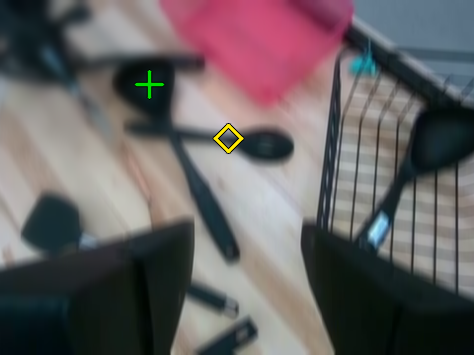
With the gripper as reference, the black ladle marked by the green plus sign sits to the left.
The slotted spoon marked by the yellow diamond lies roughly 373 mm from the fingertips.
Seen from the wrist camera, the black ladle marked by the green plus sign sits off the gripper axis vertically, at 19 mm up.
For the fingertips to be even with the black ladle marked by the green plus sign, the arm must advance 414 mm.
